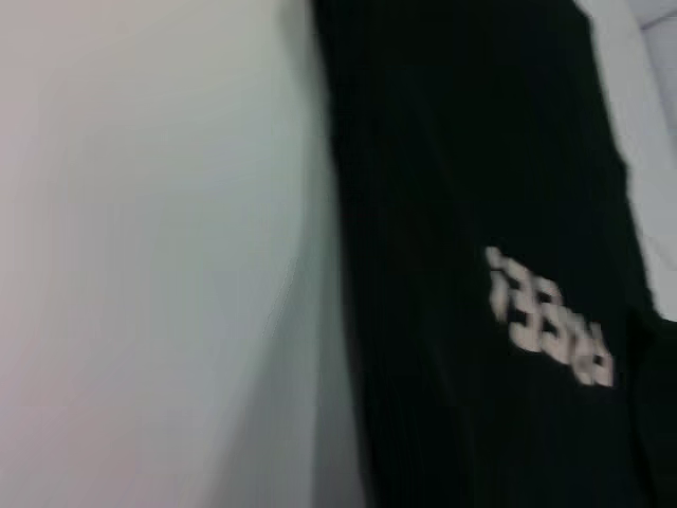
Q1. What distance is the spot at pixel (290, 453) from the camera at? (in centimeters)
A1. Around 20.2 centimeters

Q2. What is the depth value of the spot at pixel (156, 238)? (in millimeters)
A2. Around 185 millimeters

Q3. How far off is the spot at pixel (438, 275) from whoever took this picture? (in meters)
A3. Around 0.293 meters

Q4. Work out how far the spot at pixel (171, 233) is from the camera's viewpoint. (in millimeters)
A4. Around 190 millimeters

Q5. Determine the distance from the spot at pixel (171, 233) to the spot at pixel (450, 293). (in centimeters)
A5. Around 15.0 centimeters

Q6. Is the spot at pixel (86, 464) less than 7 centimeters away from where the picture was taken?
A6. Nope

